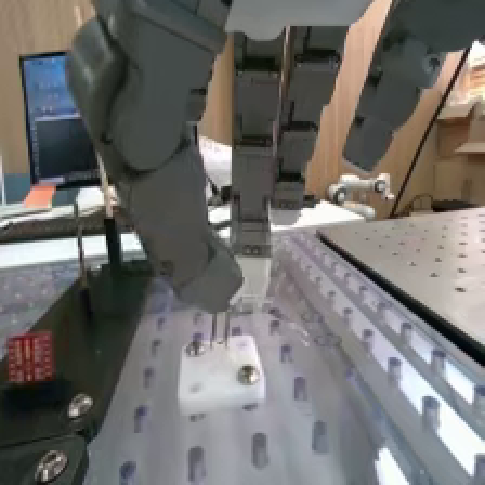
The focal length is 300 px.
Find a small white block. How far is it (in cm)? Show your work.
Location: (219, 382)
Edges: (179, 382), (260, 368)
Span in the image = √((260 - 179)² + (382 - 368)²) = 82 px
Actual span ≈ 3.8 cm
Distance from the camera = focal length × actual span / span in the image = 300 × 3.8 / 82 = 13.9 cm
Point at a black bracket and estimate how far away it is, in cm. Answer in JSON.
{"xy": [102, 330], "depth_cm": 18.5}
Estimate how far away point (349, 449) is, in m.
0.110
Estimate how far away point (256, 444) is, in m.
0.114
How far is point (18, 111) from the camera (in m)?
2.316
